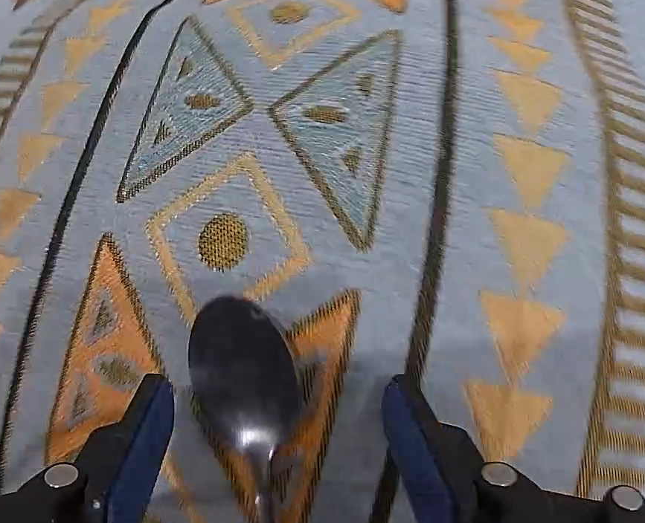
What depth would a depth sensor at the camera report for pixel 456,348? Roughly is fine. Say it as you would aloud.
Thirteen centimetres

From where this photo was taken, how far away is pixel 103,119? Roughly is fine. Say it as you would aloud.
Sixteen centimetres

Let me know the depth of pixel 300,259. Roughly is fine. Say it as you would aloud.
Fourteen centimetres

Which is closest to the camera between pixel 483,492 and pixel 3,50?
Pixel 483,492

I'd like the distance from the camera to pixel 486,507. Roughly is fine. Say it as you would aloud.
Seven centimetres

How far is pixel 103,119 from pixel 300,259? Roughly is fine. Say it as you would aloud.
Ten centimetres

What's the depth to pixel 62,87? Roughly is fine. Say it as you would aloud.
Seventeen centimetres

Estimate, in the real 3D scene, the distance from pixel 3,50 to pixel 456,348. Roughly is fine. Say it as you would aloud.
Twenty-seven centimetres

